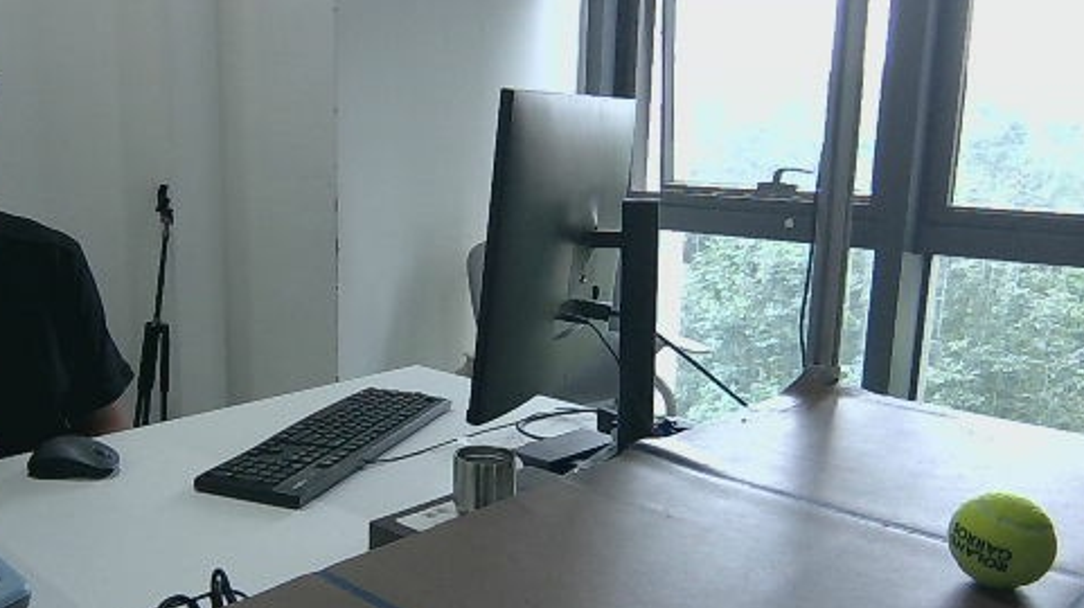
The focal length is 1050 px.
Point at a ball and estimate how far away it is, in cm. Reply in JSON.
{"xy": [1001, 534], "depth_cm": 71.9}
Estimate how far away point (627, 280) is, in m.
1.171
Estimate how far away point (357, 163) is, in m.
2.396
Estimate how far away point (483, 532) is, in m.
0.832
